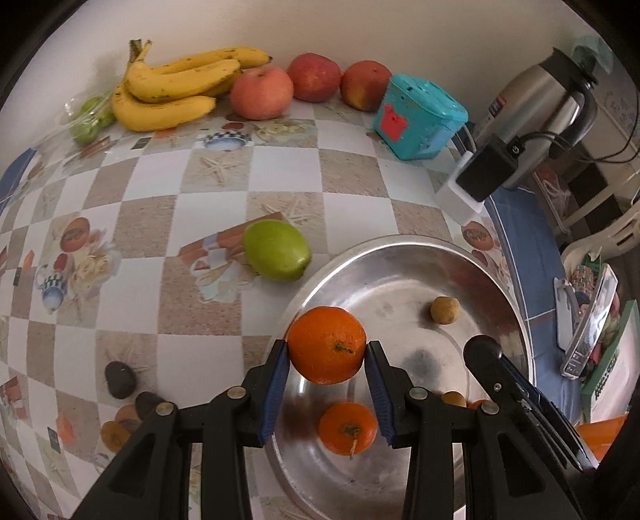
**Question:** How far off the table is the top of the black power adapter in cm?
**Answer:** 9.6

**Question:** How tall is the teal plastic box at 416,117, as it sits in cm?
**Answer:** 8.5

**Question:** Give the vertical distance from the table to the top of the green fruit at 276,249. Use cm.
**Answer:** 3.4

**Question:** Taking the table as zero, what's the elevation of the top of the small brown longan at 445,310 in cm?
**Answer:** 2.2

